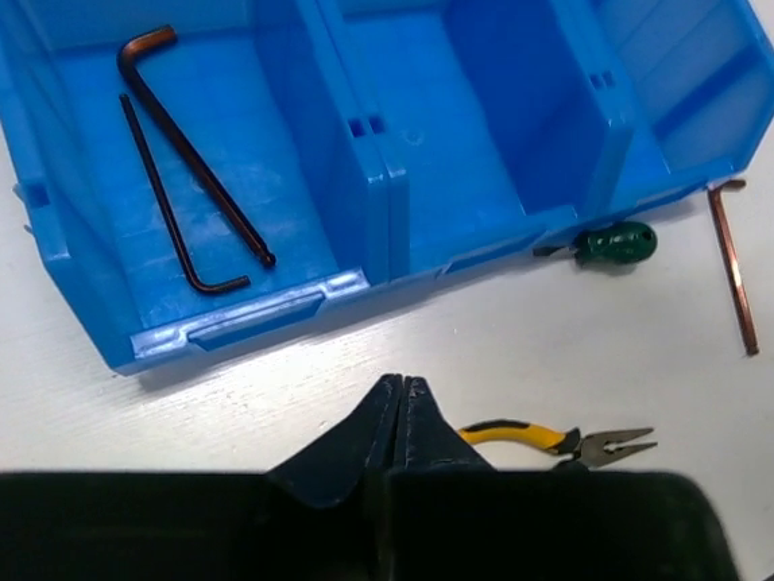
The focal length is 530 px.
As seen in the picture, which way should the gripper move horizontally to close the gap between itself and the loose hex key @ x=735, y=270? Answer in JSON. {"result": "right"}
Compared with the loose hex key @ x=735, y=270, is the blue tray @ x=231, y=322 closer to the camera or farther from it? Answer in JSON. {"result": "closer"}
Horizontally, relative to the blue tray @ x=231, y=322, is the loose hex key @ x=735, y=270 left or right in the picture? Answer in JSON. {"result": "right"}
